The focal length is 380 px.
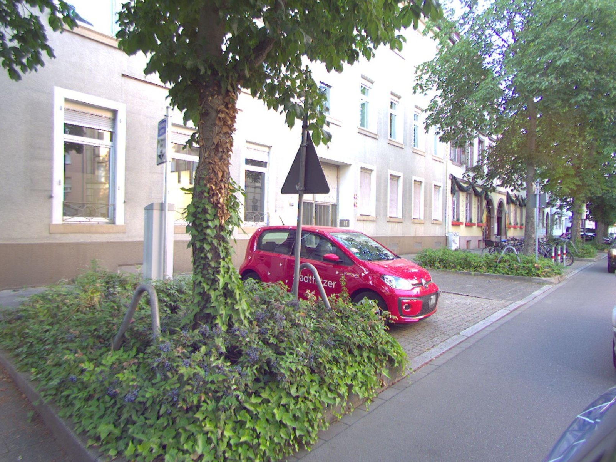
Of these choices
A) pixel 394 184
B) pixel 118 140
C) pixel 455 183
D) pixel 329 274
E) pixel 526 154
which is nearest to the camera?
pixel 329 274

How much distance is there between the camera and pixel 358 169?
51.0 ft

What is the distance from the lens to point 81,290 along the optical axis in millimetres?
4818

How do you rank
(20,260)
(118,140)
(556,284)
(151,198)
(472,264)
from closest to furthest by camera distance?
(20,260) < (118,140) < (556,284) < (472,264) < (151,198)

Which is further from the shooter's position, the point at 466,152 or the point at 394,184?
the point at 466,152

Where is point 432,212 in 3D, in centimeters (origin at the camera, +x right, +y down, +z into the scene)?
(671, -98, 2119)

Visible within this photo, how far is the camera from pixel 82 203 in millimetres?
7905

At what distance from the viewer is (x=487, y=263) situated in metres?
13.0

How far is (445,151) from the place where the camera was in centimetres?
2252

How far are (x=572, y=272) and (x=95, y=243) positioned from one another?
15.8m

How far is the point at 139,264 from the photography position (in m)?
5.68

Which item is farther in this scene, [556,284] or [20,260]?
[556,284]

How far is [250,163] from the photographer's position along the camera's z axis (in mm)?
13746

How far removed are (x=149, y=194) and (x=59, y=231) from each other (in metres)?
29.4

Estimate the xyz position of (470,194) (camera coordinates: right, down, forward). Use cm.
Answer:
(1095, -241, 2661)

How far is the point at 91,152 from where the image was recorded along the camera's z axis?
13916 millimetres

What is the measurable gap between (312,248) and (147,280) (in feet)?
11.7

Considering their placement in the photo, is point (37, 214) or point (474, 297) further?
point (474, 297)

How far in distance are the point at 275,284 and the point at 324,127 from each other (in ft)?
12.8

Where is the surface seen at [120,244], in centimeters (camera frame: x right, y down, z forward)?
(-416, 28, 823)

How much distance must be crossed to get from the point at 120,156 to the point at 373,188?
1093cm

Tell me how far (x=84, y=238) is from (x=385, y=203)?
12.6 m

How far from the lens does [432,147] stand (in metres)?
21.2
